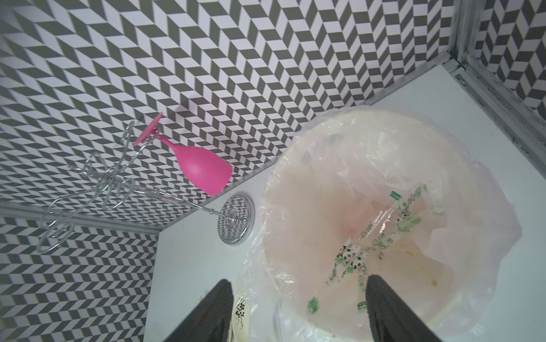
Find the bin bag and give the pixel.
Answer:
(486, 207)

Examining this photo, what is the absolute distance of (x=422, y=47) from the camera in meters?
0.384

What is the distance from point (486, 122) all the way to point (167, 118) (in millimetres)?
632

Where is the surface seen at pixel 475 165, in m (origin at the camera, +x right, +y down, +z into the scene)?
(0.143, -0.010, 0.145)

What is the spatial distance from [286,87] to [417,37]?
26.4 cm

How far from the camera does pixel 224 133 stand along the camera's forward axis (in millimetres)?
483

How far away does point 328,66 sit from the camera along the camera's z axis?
0.383 m

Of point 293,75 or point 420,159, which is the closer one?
point 420,159

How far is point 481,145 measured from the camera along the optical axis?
0.338 metres

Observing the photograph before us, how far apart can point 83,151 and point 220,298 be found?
0.602 metres

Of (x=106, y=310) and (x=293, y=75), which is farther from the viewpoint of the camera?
(x=106, y=310)

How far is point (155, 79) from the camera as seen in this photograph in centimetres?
34.9

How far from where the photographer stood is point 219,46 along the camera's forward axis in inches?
12.71

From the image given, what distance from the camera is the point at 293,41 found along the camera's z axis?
33.5cm

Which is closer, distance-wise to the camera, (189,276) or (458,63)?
(458,63)

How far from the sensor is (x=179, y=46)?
0.312m

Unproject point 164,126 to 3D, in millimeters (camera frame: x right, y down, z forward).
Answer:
(-283, -112, 432)

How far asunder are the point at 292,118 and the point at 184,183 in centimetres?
42.0
